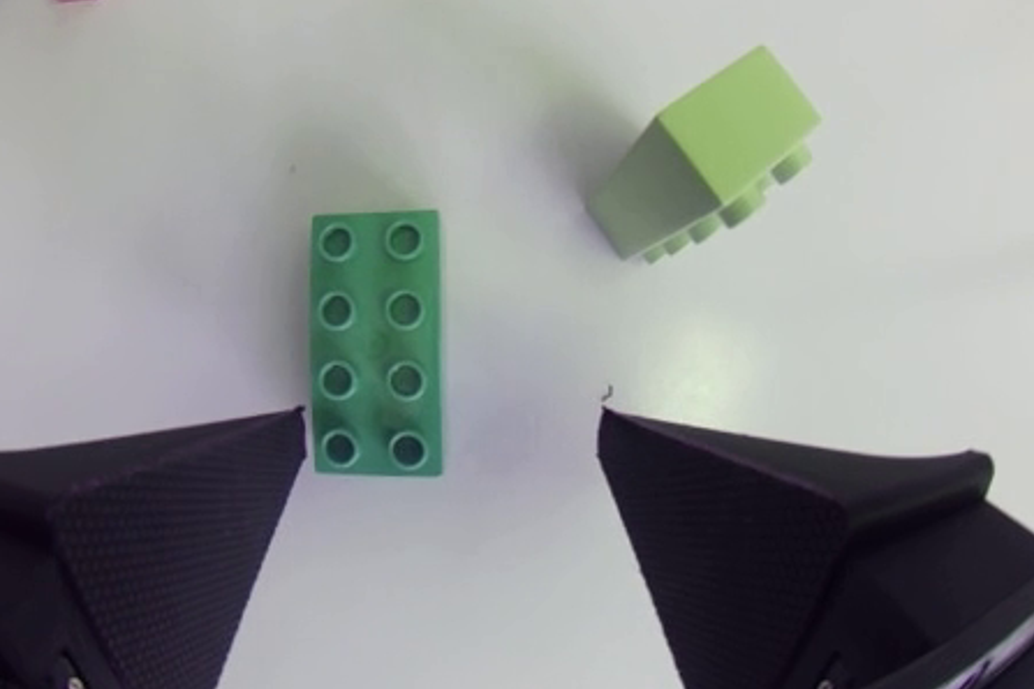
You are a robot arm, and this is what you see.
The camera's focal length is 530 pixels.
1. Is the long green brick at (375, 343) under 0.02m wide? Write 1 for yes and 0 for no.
0
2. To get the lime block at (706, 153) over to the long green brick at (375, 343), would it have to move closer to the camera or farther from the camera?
farther
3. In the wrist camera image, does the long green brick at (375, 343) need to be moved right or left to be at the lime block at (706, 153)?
right
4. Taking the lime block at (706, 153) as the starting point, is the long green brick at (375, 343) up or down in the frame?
down
